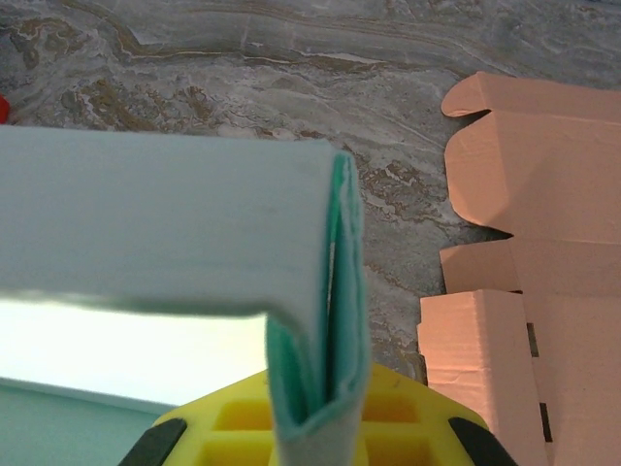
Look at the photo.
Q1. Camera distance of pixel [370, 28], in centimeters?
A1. Around 32.6 centimeters.

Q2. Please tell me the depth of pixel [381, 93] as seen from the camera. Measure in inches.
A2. About 12.0 inches from the camera.

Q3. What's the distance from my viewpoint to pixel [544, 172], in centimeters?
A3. I'd estimate 27.5 centimeters.

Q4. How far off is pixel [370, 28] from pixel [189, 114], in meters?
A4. That's roughly 0.174 meters.

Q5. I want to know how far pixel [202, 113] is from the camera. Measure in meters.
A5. Depth: 0.279 meters.

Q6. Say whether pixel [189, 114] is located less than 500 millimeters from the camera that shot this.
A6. Yep.

